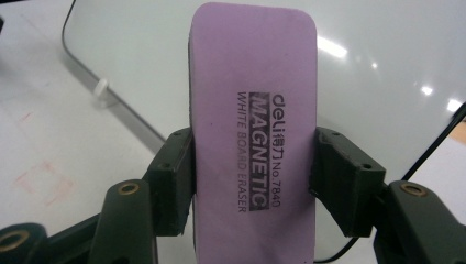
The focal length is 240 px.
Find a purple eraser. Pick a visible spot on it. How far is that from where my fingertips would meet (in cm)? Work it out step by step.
Where the fingertips would meet: pixel (251, 150), depth ~ 11.2 cm
Purple eraser: pixel (253, 52), depth ~ 8.7 cm
Forward = object depth - fingertip depth = 8.7 - 11.2 = -2.5 cm
Right of the fingertips ~ -0.1 cm
Down from the fingertips ~ -3.8 cm
Total distance = sqrt(forward**2 + right**2 + down**2) = sqrt((-2.5)**2 + (-0.1)**2 + (-3.8)**2) = 4.5 cm
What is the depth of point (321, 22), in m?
0.17
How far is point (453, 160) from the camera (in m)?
0.31
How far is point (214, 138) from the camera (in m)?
0.09
